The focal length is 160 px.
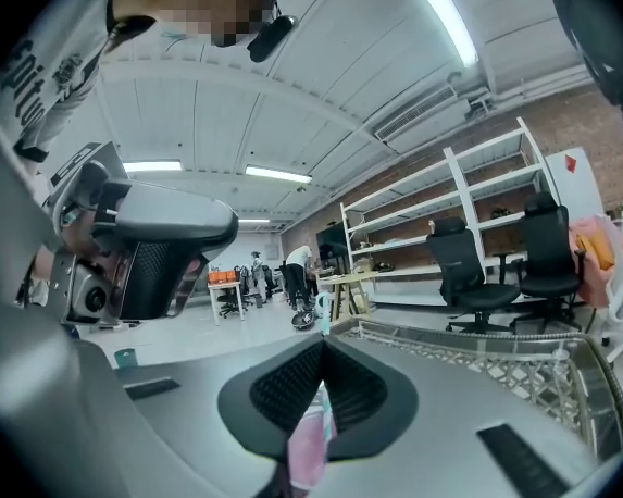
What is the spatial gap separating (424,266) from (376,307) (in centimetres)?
90.8

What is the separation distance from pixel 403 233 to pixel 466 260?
1.412m

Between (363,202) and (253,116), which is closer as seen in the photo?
(253,116)

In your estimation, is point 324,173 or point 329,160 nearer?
point 329,160

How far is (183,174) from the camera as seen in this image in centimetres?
225.2

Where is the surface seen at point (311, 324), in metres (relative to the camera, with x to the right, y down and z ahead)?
(-0.009, 1.022, 2.096)

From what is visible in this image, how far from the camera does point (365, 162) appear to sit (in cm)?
284.9

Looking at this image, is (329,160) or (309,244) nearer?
(329,160)

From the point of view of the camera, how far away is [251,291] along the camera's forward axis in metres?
4.378

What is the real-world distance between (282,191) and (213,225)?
3958 mm

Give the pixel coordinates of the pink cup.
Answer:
(304,447)

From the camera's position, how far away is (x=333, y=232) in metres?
3.337

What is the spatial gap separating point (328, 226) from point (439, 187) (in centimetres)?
230.5

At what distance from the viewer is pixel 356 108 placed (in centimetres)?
164.8

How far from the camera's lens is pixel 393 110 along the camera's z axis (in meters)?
1.615

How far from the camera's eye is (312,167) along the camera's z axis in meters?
2.927

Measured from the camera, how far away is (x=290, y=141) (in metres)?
2.186

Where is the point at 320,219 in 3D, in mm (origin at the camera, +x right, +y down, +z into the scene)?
(234, -822, 4438)
